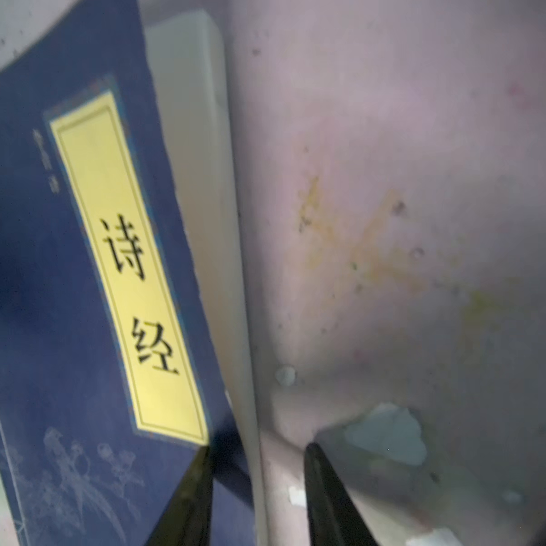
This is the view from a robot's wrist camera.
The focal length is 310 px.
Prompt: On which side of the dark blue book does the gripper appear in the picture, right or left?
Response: right

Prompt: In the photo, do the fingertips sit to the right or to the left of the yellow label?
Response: right

